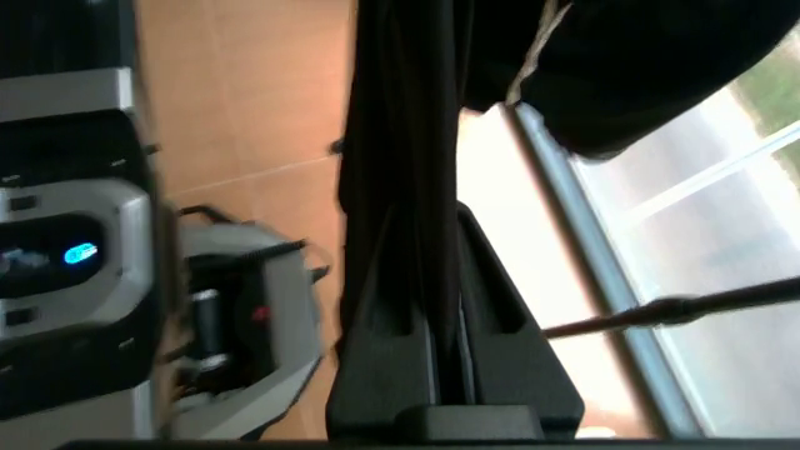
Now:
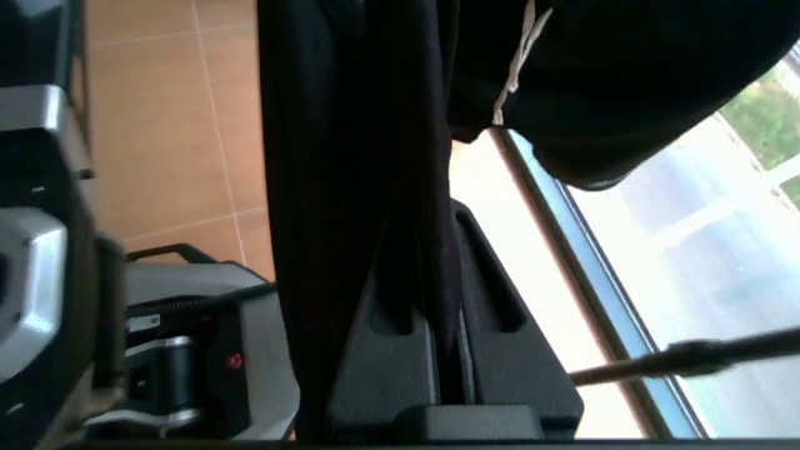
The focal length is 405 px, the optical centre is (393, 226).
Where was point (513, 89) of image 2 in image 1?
[528, 72]
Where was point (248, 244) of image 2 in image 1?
[263, 204]
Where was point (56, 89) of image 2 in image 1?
[126, 71]
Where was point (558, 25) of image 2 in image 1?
[574, 20]
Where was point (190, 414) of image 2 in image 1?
[220, 359]
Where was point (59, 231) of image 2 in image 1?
[139, 199]
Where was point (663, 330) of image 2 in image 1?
[651, 290]
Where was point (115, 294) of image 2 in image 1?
[176, 252]
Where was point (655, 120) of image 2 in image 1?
[656, 103]
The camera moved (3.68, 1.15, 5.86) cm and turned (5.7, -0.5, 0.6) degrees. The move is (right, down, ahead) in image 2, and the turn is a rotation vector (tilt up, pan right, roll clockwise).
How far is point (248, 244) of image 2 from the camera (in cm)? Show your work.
In image 1: (263, 204)
Lens distortion: small
Without the rotation = (263, 204) rotated by (-5.7, 0.5, -0.6) degrees = (267, 246)
Shift in x = 267 - 248 = 19 px
Pixels from centre = 267 - 393 = -126 px
Depth = (focal length * move right - pixels from centre * move ahead) / shift = (405 * 3.68 - (-126) * 5.86) / 19 = (1490.4 - (-738.36)) / 19 = 2228.76 / 19 = 117.3 cm
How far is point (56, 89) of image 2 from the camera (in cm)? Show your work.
In image 1: (126, 71)
Lens distortion: small
Without the rotation = (126, 71) rotated by (-5.7, 0.5, -0.6) degrees = (138, 119)
Shift in x = 138 - 56 = 82 px
Pixels from centre = 138 - 393 = -255 px
Depth = (focal length * move right - pixels from centre * move ahead) / shift = (405 * 3.68 - (-255) * 5.86) / 82 = (1490.4 - (-1494.3)) / 82 = 2984.7 / 82 = 36.4 cm
